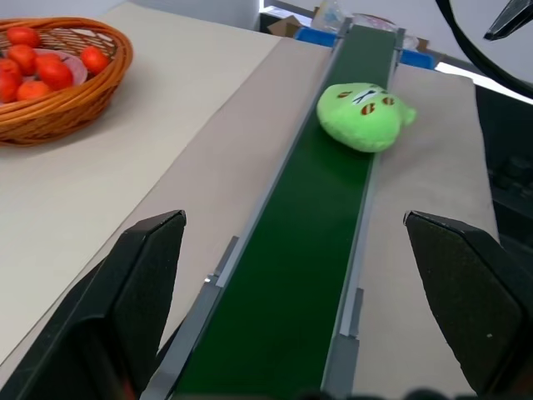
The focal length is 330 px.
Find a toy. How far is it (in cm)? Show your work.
Pixel: (360, 114)
Edge pixels: (324, 92), (396, 137)
Size in pixels = sqrt((396 - 324)**2 + (137 - 92)**2) = 85 px
Actual size ~ 8.9 cm
Distance from the camera = focal length * actual size / size in pixels = 330 * 8.9 / 85 = 34.6 cm
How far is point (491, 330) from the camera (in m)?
0.07
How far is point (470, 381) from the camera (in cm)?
7.1
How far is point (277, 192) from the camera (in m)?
0.29
